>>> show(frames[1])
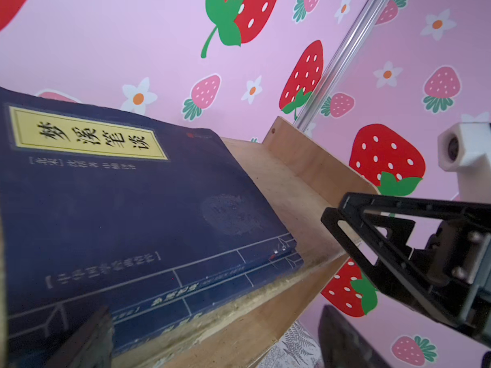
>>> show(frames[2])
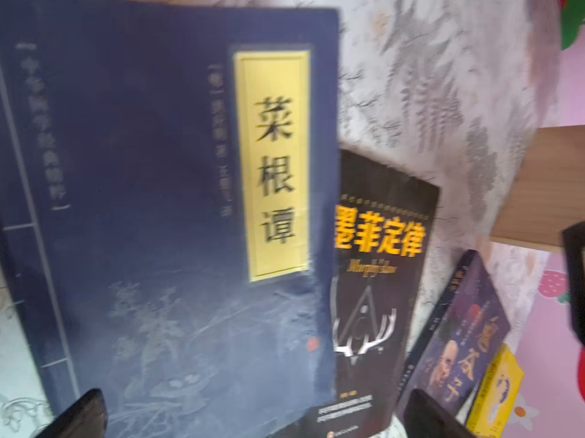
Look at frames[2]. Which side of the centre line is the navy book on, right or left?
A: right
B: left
B

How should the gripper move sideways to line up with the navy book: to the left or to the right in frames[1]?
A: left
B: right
A

